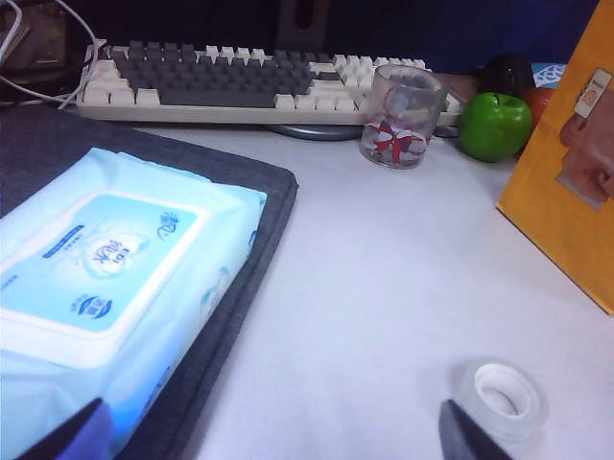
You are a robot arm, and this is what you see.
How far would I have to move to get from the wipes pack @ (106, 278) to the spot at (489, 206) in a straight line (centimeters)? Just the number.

36.6

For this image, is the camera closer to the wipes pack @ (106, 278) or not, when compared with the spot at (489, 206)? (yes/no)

yes

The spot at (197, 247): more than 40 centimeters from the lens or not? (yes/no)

no

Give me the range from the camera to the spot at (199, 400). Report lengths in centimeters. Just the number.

21.1

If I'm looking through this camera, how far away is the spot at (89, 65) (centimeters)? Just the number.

46.9

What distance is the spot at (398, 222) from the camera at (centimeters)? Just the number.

39.3

